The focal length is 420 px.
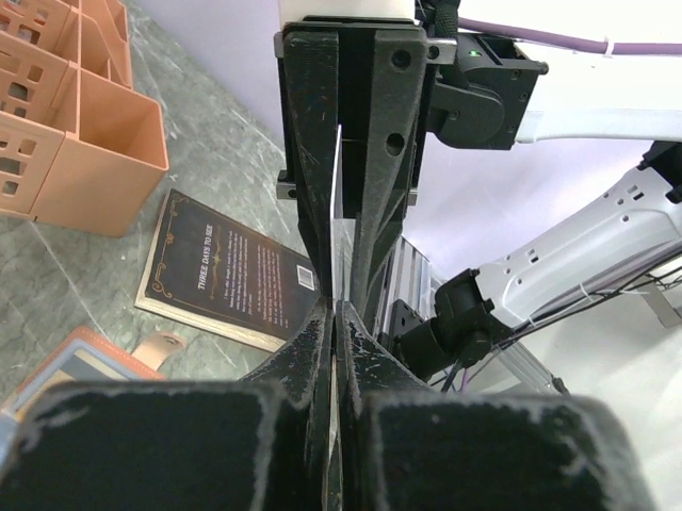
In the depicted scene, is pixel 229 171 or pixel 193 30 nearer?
pixel 229 171

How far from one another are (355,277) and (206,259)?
10.04 inches

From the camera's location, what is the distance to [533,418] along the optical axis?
0.034 metres

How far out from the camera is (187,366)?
0.331 metres

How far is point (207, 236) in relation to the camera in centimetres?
41.3

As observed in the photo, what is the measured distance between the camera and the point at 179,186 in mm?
445

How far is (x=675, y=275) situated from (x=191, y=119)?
0.811 meters

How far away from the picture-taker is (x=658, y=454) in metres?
1.160

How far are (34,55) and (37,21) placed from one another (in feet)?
0.267

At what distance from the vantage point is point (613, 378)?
1.057m

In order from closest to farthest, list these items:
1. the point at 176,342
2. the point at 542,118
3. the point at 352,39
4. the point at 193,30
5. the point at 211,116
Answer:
the point at 352,39 → the point at 542,118 → the point at 176,342 → the point at 211,116 → the point at 193,30

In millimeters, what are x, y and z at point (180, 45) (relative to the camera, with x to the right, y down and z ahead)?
(-241, -322, 624)

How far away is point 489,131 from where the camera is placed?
26.2 centimetres

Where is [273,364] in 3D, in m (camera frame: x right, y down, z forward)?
(-0.014, 0.023, 0.091)

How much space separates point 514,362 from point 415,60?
0.813m

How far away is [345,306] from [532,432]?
108 millimetres

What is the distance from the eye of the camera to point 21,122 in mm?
250

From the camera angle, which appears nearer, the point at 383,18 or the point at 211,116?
the point at 383,18

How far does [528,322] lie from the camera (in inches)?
17.31

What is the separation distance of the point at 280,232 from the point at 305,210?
318 millimetres

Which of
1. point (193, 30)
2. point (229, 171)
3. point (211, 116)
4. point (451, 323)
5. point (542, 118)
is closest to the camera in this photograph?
point (542, 118)

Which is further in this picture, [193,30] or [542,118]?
[193,30]

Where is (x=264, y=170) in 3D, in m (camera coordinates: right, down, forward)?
(-0.105, -0.123, 0.585)
